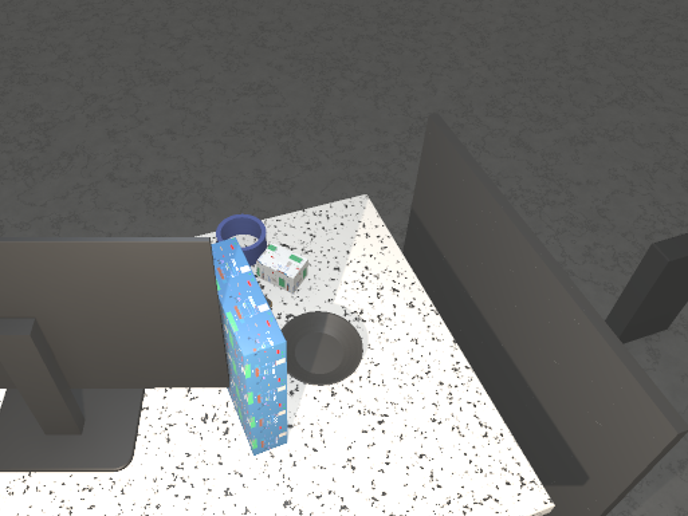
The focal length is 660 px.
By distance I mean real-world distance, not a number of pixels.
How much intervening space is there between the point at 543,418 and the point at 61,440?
0.800 m

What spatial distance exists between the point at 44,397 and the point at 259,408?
30.0cm

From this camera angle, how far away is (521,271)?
1135 mm

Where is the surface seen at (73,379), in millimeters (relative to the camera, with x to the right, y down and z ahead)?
(-383, 173, 918)

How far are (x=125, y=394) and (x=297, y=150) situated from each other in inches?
77.78

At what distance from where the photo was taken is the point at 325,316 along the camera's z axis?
1.149 metres

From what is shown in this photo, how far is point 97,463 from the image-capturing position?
0.964m

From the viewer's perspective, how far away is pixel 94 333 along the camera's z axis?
0.833 meters

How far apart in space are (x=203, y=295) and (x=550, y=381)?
642mm

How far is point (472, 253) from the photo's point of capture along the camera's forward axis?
1.277 metres

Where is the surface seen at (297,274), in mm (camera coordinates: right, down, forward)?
(-84, 28, 1171)

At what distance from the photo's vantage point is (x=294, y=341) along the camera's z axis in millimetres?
1126

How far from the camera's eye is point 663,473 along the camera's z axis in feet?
6.698

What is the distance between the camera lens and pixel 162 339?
852mm
